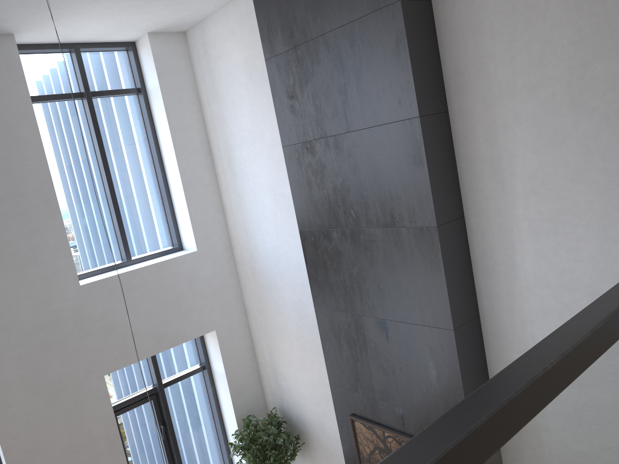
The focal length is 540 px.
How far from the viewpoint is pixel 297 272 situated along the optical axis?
17.9 ft

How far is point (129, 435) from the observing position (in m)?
6.00

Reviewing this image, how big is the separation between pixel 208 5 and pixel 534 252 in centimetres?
378

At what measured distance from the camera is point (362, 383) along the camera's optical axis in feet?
15.0

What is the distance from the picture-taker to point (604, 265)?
3.13m

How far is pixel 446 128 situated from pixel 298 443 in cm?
410

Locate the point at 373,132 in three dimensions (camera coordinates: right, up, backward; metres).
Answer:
(0.46, 0.70, -3.80)

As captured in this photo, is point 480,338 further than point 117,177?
No

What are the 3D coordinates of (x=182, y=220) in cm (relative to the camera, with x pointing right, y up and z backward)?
(-146, 13, -615)

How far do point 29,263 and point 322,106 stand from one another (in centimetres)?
308

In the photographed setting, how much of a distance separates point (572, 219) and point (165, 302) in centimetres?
415

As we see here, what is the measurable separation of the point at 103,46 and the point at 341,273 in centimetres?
364

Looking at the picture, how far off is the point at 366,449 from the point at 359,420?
0.30 meters

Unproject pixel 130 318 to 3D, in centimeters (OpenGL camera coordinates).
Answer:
(-186, -89, -555)

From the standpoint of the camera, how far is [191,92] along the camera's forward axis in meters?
6.02

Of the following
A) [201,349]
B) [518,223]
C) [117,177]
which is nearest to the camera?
[518,223]

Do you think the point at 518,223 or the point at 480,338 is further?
the point at 480,338

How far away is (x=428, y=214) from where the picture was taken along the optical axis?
3.61m

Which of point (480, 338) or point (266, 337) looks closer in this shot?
point (480, 338)

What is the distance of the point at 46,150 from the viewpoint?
216 inches

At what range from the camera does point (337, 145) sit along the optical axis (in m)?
4.11

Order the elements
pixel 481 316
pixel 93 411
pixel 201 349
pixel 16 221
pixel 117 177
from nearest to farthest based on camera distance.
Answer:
pixel 481 316
pixel 16 221
pixel 93 411
pixel 117 177
pixel 201 349

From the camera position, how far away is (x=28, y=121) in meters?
4.97
